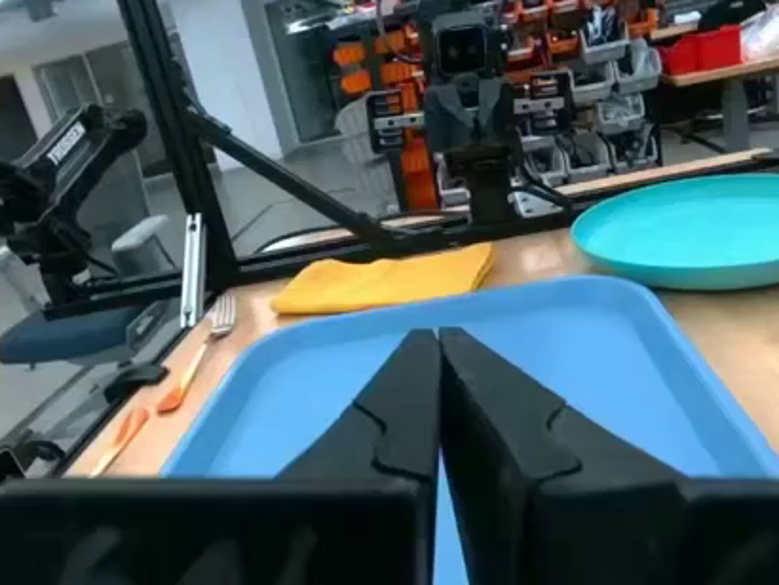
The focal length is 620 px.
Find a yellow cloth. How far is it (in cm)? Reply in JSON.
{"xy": [335, 287], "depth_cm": 68.9}
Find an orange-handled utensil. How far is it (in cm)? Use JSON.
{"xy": [135, 420], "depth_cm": 52.7}
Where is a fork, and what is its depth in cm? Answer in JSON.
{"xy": [225, 308], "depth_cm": 74.0}
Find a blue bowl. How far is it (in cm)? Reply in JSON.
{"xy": [732, 232], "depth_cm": 59.1}
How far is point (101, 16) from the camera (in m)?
4.760
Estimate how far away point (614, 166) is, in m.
2.230
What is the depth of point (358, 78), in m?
2.732
